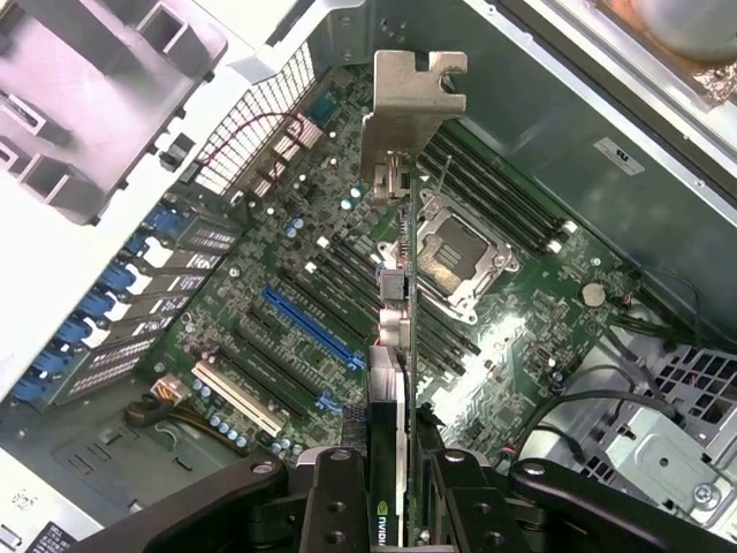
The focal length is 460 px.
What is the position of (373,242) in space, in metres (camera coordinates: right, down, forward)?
(0.005, -0.032, 0.372)

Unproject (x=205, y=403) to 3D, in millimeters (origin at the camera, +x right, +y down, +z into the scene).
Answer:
(-133, 100, 371)

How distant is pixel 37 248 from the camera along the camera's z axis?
1.280 feet

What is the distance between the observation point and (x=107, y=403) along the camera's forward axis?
1.037 feet

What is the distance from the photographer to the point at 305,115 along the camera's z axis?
1.157 feet

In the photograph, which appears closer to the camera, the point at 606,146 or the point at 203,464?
the point at 606,146

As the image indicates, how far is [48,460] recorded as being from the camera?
242mm

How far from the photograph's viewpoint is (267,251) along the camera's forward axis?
1.222 feet

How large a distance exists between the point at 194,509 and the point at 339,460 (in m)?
0.031

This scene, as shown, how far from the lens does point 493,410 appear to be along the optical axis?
1.228 feet

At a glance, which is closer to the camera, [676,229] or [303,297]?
[676,229]

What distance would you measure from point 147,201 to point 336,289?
176 mm

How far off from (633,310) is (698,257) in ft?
0.348

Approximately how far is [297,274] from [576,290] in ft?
0.757

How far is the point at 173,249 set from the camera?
272 mm

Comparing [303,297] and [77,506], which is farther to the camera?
[303,297]

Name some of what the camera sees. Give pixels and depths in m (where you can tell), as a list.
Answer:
- motherboard (344, 265): 0.371 m
- gpu (394, 333)

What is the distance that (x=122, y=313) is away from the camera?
0.273 meters
